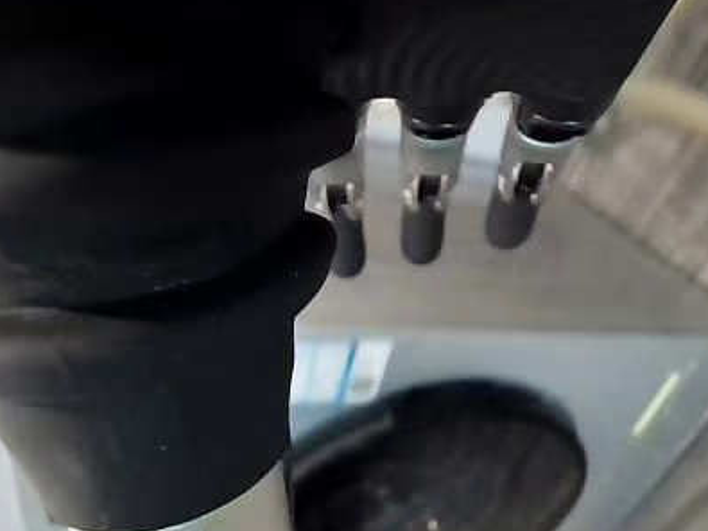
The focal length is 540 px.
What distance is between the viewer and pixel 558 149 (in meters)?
0.121

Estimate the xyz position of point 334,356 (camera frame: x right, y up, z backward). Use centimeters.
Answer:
(-1.6, -7.4, -43.9)

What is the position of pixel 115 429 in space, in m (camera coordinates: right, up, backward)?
(-0.028, -0.019, -0.065)

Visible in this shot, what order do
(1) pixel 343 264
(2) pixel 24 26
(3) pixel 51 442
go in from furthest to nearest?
(1) pixel 343 264 > (3) pixel 51 442 > (2) pixel 24 26

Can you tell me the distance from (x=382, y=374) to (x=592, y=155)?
2.420 ft

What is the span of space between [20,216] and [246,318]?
0.023 meters

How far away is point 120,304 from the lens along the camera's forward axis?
5.7 cm

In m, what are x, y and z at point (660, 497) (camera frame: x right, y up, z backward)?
(0.474, -0.358, -0.778)

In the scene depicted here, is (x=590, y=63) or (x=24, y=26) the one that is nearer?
(x=24, y=26)

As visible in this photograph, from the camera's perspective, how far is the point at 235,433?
0.073m

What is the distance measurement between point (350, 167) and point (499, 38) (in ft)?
0.340

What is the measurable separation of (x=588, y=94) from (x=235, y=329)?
5.8 cm

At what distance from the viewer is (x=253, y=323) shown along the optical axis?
0.063 meters

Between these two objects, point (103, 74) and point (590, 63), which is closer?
point (103, 74)

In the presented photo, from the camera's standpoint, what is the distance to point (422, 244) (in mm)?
196

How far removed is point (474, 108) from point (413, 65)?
18 millimetres

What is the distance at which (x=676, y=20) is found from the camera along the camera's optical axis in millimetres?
846

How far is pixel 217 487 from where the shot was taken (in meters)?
0.076

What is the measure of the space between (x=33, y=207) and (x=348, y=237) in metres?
0.143

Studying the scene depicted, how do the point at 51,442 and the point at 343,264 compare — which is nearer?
the point at 51,442

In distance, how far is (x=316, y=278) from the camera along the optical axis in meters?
0.068

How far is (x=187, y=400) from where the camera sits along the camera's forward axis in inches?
2.58

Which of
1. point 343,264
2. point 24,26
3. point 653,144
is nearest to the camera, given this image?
point 24,26
